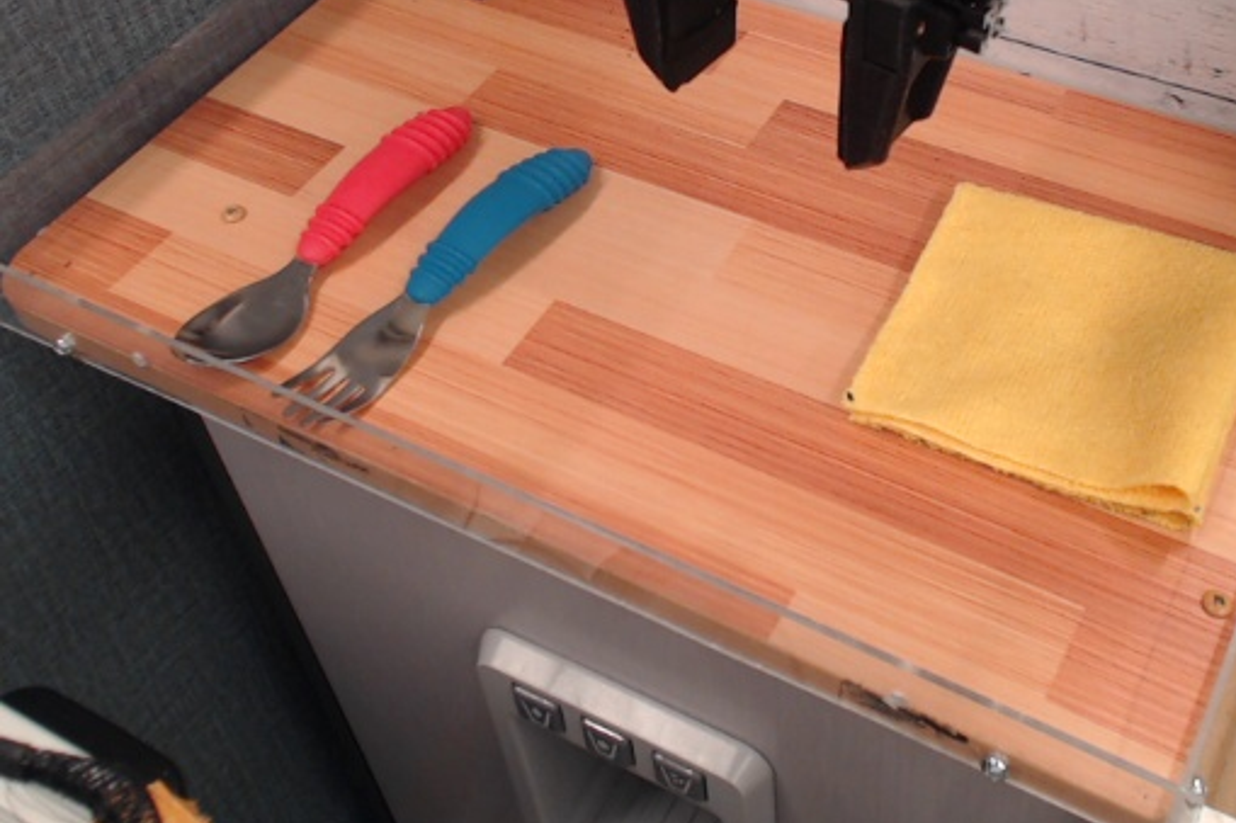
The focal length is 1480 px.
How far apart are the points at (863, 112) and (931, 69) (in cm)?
2.3
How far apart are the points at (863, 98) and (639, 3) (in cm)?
6.0
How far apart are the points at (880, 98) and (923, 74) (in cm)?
2.5
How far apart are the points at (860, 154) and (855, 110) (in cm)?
1.2
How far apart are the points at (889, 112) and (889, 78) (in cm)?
1.0
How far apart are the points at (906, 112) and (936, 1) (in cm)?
4.3
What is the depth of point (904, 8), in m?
0.289
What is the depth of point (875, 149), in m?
0.320
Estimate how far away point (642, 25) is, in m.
0.340
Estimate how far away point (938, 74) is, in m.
0.326
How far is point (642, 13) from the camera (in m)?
0.337
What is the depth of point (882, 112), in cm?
31.0
